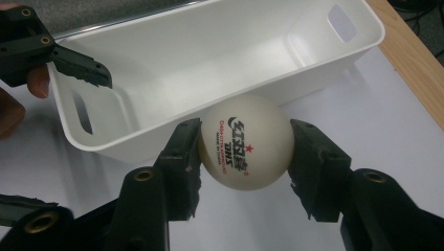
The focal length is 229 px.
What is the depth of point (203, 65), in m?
0.283
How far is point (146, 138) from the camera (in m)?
0.172
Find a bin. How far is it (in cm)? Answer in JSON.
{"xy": [220, 58], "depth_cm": 28.7}
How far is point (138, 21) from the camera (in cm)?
19.0
